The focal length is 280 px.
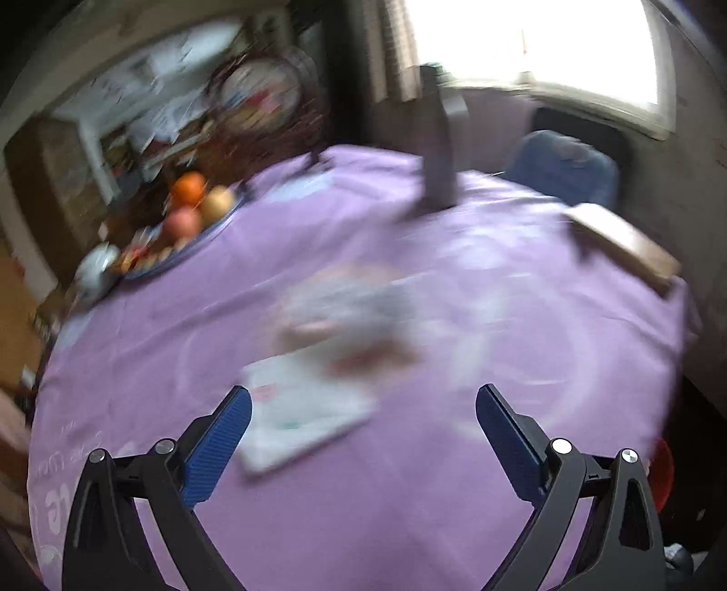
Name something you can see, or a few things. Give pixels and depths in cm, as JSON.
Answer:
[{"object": "purple-clothed counter", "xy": [454, 500], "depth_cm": 11.9}]

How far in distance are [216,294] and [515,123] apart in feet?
3.963

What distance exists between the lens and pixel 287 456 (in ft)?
0.503

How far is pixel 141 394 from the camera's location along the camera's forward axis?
0.206m

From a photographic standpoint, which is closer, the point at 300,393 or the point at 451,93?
the point at 300,393

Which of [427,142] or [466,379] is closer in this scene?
[466,379]

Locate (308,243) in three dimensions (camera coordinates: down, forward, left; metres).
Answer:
(-0.082, 0.344, 0.073)

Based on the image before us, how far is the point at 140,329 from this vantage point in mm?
285

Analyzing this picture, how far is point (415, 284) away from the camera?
0.252 metres

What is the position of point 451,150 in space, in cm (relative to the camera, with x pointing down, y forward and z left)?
(-20.4, 30.9, -11.1)

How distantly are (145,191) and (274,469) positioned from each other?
12.848 ft

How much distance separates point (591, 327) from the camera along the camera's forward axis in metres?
0.176

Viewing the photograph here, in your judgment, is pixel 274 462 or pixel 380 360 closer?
pixel 274 462

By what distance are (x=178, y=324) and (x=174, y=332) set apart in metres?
0.012

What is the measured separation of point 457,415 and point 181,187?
54.8 centimetres

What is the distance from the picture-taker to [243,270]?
32.8 cm

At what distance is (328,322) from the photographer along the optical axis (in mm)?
234

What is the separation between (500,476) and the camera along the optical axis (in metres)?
0.122
